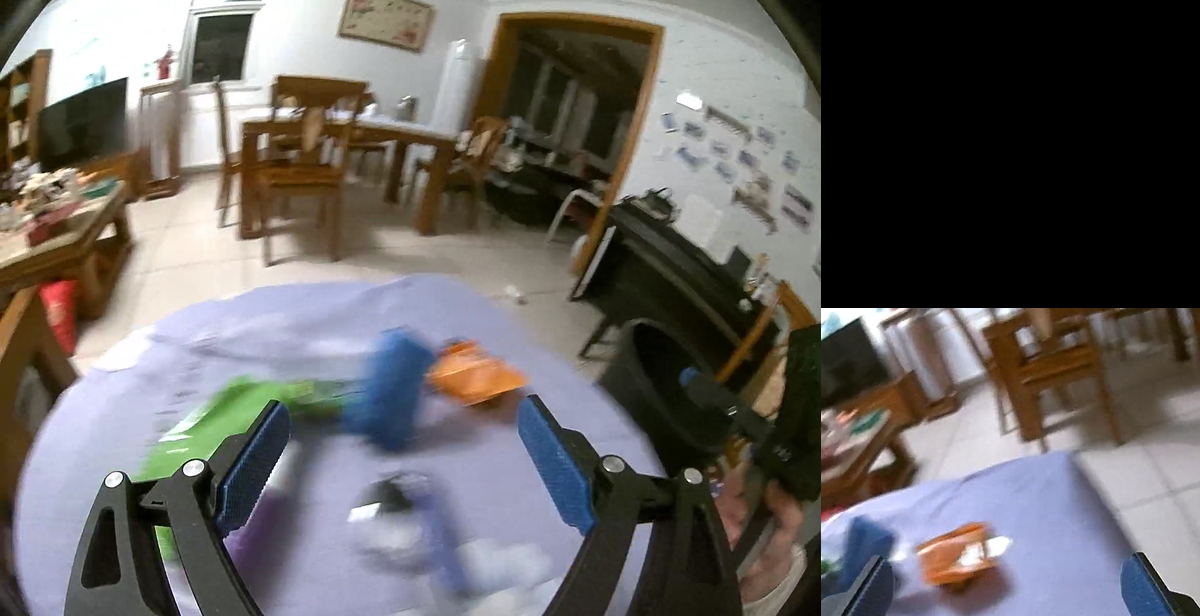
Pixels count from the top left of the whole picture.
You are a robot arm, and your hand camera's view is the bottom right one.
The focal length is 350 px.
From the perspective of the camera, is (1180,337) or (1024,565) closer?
(1024,565)

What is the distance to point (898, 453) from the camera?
2302mm

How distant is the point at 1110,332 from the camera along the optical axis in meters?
3.035

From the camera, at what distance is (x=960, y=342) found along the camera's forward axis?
11.007ft

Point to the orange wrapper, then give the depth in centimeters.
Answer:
(959, 551), 28.0 centimeters

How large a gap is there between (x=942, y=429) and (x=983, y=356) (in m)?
0.954

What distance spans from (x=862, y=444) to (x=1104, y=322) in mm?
2354

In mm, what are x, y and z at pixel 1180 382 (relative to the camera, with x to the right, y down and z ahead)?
(1120, -532, 2098)

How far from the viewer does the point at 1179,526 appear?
3.737 feet

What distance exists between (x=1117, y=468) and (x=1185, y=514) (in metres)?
0.453

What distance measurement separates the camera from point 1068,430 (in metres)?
2.068

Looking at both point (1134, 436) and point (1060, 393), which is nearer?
point (1134, 436)

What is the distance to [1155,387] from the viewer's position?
2154mm

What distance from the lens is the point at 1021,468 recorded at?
1.312 feet

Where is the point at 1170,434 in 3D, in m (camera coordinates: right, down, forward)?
(0.805, -0.143, 1.644)

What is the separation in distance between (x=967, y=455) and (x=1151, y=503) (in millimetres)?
1312

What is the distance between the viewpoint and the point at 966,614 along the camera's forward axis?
23.8 cm
